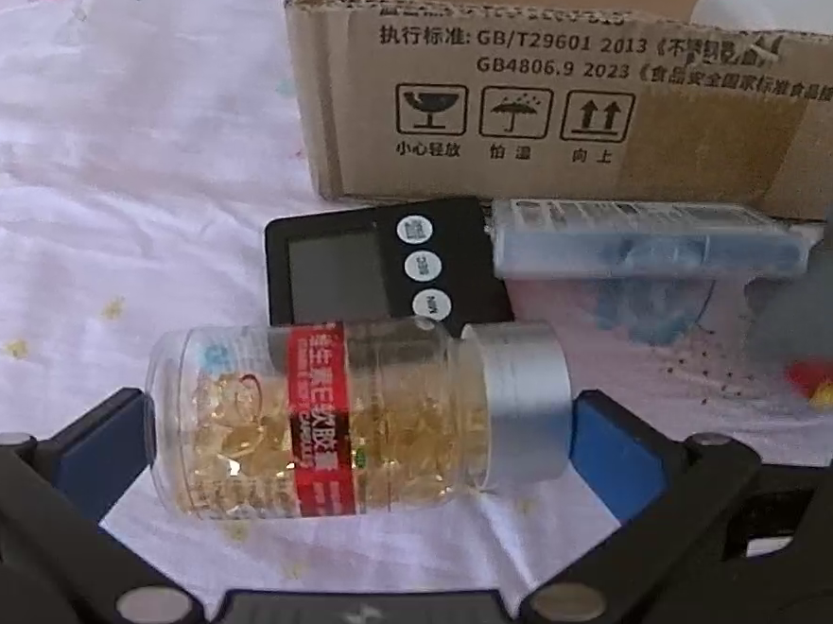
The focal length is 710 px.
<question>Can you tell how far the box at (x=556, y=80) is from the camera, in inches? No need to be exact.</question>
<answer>7 inches</answer>
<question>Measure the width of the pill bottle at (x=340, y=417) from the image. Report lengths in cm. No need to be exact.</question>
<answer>4 centimetres</answer>
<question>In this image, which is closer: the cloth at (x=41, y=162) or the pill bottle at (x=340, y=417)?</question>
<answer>The pill bottle</answer>
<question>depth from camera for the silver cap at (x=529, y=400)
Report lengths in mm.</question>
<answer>134 millimetres</answer>
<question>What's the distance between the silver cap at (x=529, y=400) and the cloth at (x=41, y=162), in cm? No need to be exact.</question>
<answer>20 centimetres</answer>
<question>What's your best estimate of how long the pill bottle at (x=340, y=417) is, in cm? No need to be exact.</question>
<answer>8 centimetres</answer>
